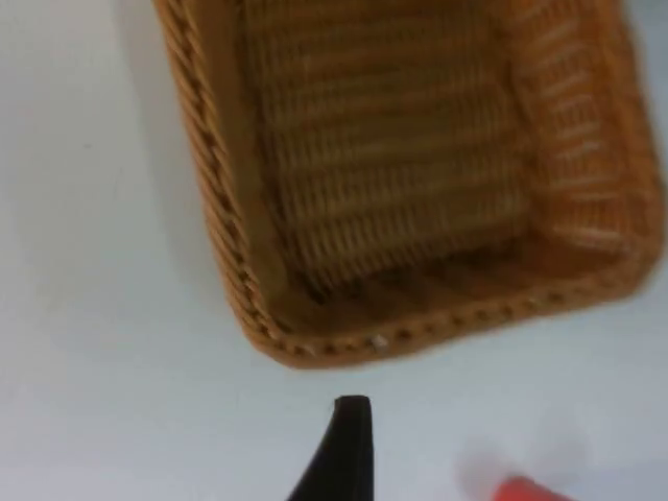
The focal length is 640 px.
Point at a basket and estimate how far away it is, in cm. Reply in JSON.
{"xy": [428, 171], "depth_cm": 33.5}
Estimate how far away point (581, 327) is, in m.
0.35
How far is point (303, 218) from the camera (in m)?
0.32
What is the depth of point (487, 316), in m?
0.27
